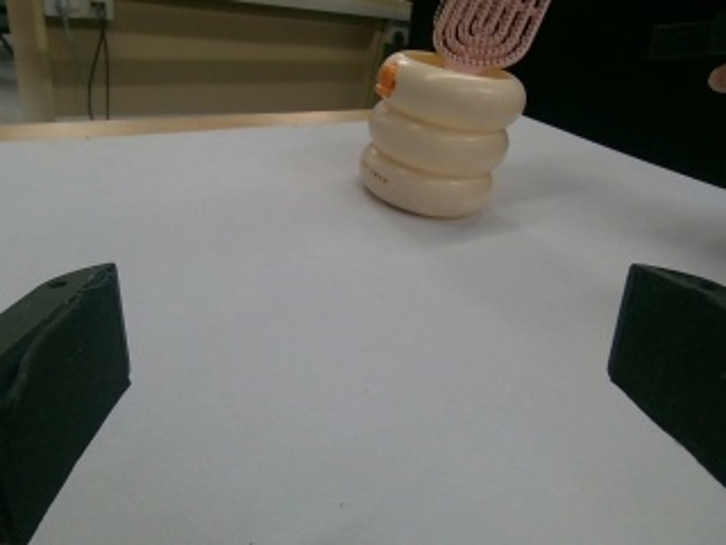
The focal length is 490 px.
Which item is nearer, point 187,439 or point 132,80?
point 187,439

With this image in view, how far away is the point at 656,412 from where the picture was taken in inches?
3.55

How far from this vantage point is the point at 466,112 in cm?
32.2

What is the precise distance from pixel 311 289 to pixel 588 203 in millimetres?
316

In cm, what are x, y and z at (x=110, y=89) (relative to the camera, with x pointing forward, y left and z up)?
(137.6, 74.4, 53.8)

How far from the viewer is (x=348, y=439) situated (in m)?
0.185

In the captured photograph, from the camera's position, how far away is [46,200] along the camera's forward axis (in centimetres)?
28.0

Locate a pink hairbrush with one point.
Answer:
(493, 28)

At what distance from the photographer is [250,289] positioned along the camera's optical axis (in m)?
0.250

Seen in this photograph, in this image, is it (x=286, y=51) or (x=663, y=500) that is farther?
(x=286, y=51)

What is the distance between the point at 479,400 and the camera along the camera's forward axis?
218mm

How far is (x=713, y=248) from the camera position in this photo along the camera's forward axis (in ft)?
1.408

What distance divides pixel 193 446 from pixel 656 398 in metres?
0.140

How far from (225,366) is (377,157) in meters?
0.214

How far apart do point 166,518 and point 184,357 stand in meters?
0.070

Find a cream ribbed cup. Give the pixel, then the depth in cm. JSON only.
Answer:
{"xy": [443, 141], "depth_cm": 33.3}

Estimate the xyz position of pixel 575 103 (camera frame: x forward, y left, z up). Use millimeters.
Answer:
(833, -341, 275)

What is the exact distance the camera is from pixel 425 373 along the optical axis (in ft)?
0.740

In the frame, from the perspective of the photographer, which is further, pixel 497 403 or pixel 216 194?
pixel 216 194
